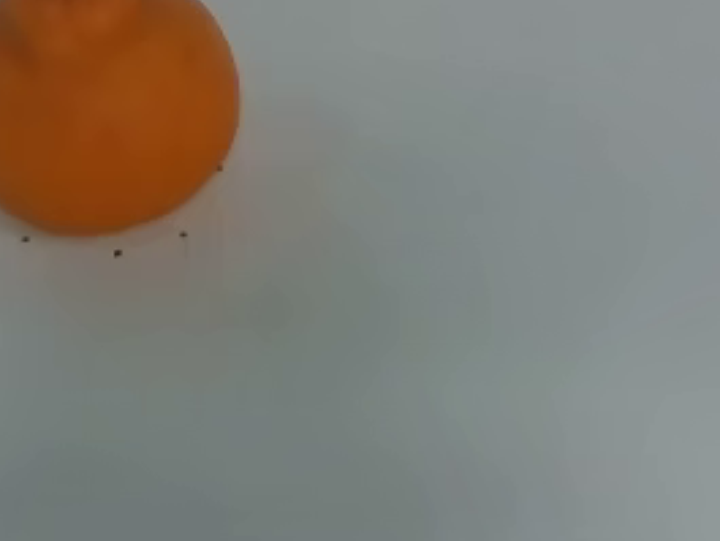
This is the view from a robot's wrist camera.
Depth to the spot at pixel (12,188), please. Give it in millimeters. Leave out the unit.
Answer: 469
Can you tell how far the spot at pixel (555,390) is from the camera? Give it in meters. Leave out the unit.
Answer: 0.466
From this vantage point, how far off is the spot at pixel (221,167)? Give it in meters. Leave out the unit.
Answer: 0.519
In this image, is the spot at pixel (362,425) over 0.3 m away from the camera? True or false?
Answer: True.
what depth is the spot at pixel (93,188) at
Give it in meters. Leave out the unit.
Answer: 0.465
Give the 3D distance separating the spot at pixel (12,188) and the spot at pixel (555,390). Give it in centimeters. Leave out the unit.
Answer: 16.4
